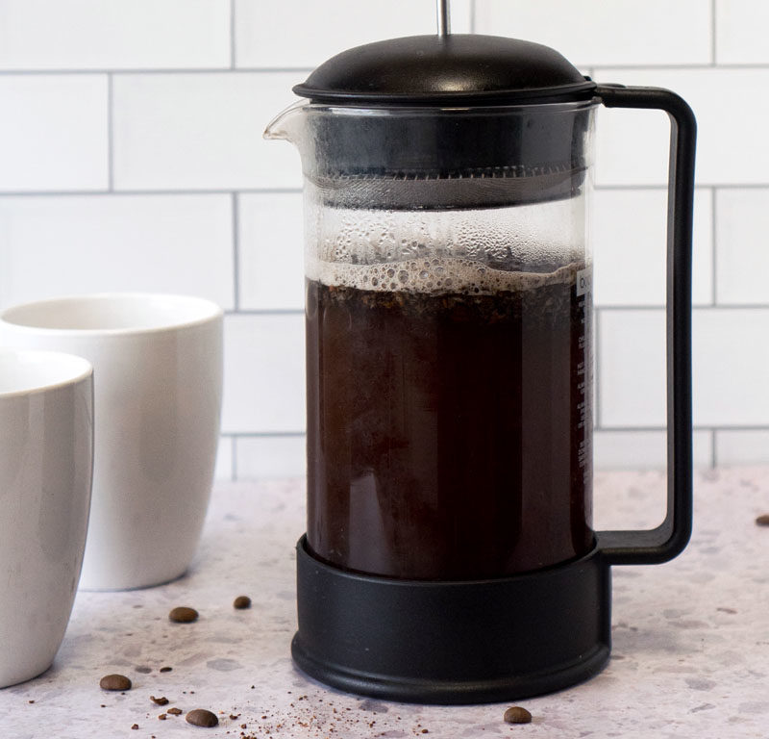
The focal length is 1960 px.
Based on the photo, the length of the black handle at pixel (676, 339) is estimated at six inches.
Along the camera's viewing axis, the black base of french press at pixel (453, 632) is twenty-six inches out.
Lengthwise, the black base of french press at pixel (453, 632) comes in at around four inches.
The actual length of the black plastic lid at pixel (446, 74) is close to four inches.
